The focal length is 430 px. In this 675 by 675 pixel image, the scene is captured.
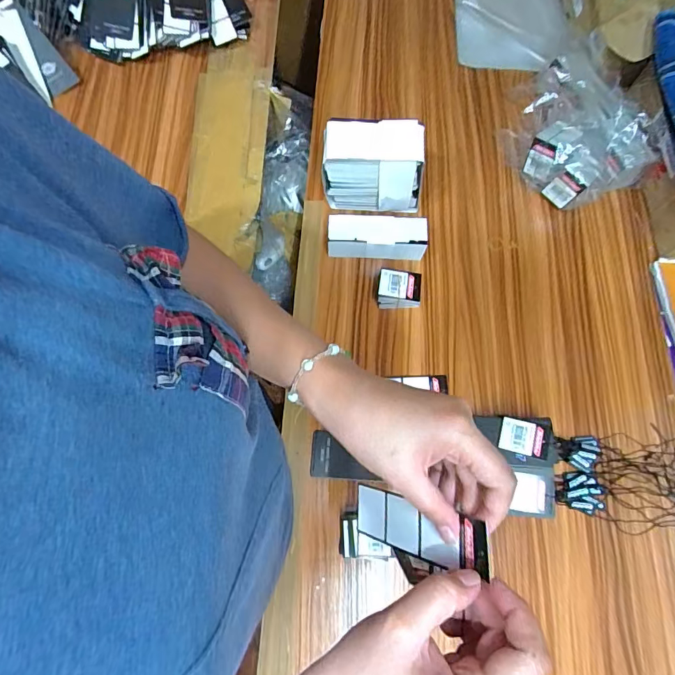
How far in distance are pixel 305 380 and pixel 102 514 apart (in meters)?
0.135

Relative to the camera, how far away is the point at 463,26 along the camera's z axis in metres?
0.706

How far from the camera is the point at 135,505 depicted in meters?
0.179

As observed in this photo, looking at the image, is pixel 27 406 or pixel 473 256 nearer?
pixel 27 406

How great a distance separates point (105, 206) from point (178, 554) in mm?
186

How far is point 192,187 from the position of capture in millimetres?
592

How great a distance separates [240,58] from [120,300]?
0.656 m

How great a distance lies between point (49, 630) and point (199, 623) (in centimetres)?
6.4

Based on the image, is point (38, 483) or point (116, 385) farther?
point (116, 385)

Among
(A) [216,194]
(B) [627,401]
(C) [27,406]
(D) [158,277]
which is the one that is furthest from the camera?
(A) [216,194]

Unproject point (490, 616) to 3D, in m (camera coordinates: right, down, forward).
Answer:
(0.078, 0.143, 0.221)

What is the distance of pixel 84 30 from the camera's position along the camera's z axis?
0.637m

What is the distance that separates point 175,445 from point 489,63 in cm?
78.1

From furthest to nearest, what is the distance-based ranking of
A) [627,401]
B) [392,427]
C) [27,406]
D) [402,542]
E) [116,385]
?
[627,401] → [402,542] → [392,427] → [116,385] → [27,406]

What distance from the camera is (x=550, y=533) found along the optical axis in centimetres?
47.1

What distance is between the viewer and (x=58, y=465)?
0.157m

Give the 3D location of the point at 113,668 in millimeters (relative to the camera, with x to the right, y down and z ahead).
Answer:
(-84, 124, 162)

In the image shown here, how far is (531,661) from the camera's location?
0.618ft

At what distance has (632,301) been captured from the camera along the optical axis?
0.557m

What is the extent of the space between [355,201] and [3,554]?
1.690 feet

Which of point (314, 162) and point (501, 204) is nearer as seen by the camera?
point (501, 204)

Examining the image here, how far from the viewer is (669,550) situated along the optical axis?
467mm

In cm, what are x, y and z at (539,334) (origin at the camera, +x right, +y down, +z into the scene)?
(26.5, -0.4, 56.7)
